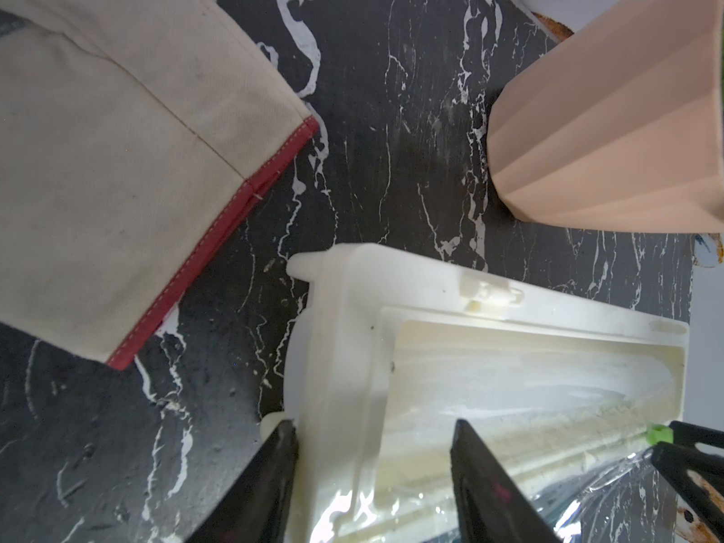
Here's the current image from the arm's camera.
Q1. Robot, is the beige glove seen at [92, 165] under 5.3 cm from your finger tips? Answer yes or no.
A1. No.

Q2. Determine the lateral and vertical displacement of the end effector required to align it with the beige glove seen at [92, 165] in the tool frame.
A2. 10.0 cm left, then 6.9 cm up.

